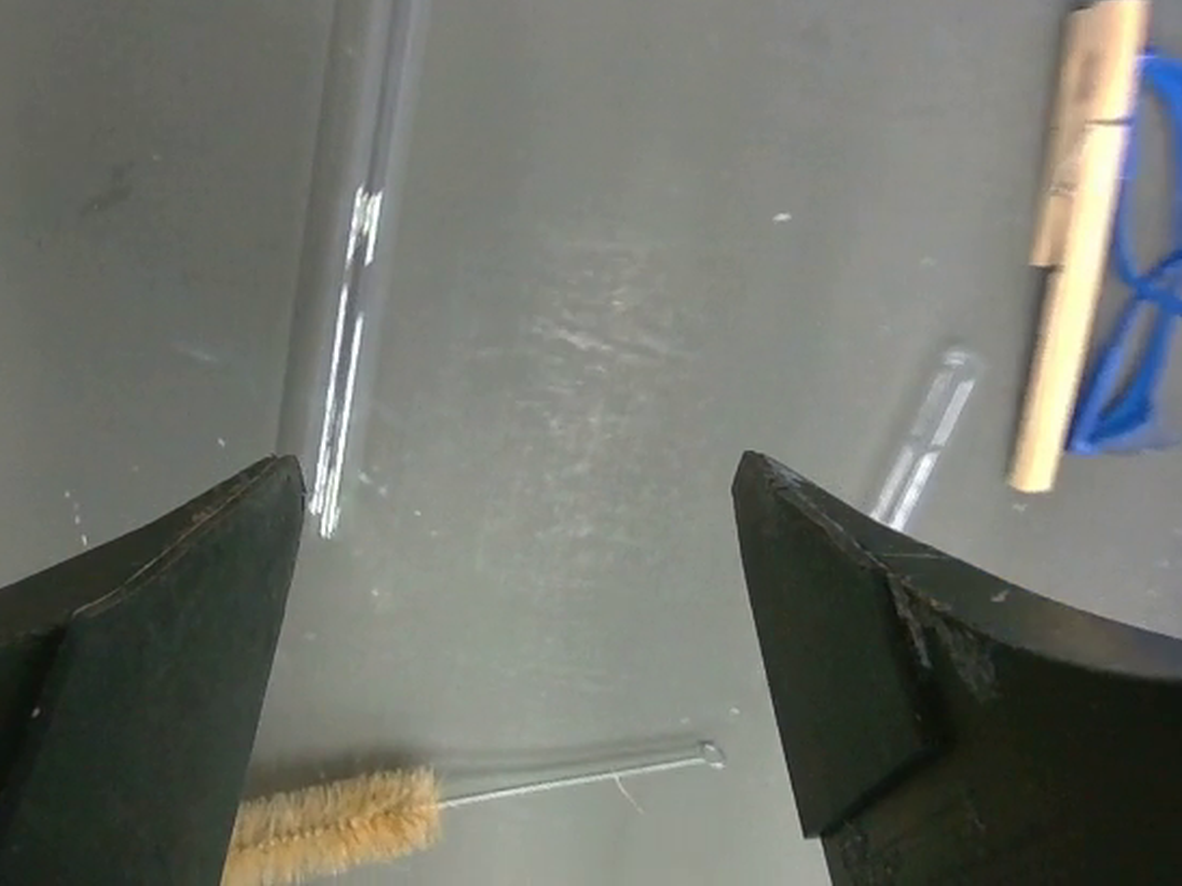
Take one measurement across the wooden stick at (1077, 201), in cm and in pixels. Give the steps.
Physical size: about 17.5 cm
Endpoints: (1029, 489), (1111, 0)
Size in the image = sqrt((1111 - 1029)^2 + (489 - 0)^2) = 496 px
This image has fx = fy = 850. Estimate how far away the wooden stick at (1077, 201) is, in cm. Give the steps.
Distance = focal length * physical size / size in the image = 850 * 17.5 / 496 = 30.0 cm
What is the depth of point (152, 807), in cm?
9.0
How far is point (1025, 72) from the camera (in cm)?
28.7
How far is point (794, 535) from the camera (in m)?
0.115
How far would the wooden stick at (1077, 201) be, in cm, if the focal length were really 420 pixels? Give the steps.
Distance = focal length * physical size / size in the image = 420 * 17.5 / 496 = 14.8 cm
